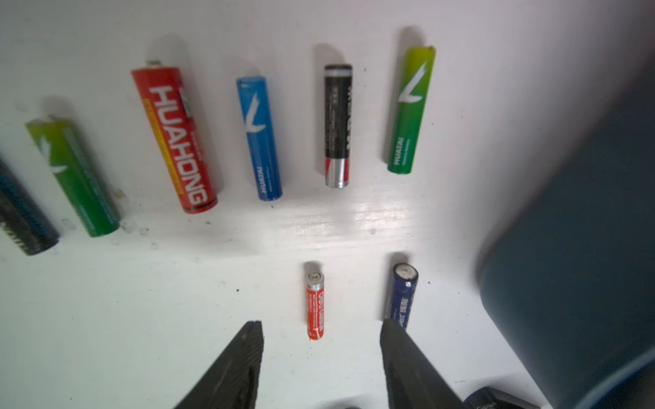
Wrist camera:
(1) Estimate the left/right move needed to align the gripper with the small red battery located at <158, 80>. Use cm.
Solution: About 5.1 cm left, I think.
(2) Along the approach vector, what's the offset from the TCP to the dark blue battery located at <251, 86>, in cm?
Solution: About 2.2 cm along the axis.
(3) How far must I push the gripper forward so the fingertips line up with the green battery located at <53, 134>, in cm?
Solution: Looks like 1.5 cm.
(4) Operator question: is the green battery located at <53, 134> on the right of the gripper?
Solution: no
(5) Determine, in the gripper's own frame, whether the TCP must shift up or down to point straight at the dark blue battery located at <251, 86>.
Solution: Move up.
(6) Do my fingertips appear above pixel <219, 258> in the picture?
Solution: No.
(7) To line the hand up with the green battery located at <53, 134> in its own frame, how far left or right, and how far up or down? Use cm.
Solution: Go 9.1 cm left and 7.3 cm up.
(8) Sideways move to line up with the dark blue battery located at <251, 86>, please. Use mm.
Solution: I'd say 25 mm left.
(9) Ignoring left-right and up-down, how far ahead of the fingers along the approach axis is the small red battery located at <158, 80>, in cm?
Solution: Roughly 1.6 cm.
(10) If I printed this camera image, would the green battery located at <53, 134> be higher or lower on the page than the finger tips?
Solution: In the camera image, the green battery located at <53, 134> appears higher than the finger tips.
